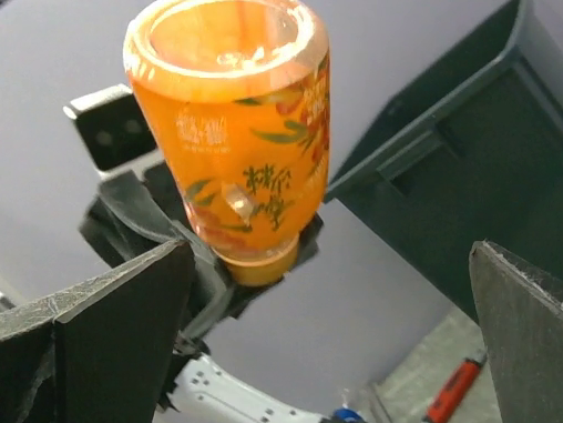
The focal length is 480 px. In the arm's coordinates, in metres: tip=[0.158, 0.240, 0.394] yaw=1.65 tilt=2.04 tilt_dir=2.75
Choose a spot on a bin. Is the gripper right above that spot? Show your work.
Bin: pixel (473, 165)
Where the gripper would land: (331, 251)
Offset right in the picture ≈ 0.073 m
Offset up in the picture ≈ 0.314 m
Picture right, in the arm's axes = (cos(yaw), sin(yaw)) = (cos(1.65), sin(1.65)) = (-0.079, 0.997)
Picture up, in the arm's axes = (-sin(yaw), cos(yaw)) = (-0.997, -0.079)
Move = offset right × picture right + offset up × picture up = 0.073 × (-0.079, 0.997) + 0.314 × (-0.997, -0.079) = (-0.319, 0.048) m
Target = tip + move = (0.158, 0.240) + (-0.319, 0.048) = (-0.161, 0.288) m
Length of the move = √((-0.319)² + 0.048²) = 0.323 m
Lined up (within 0.02 m)? 0.323 ≥ 0.02, so no
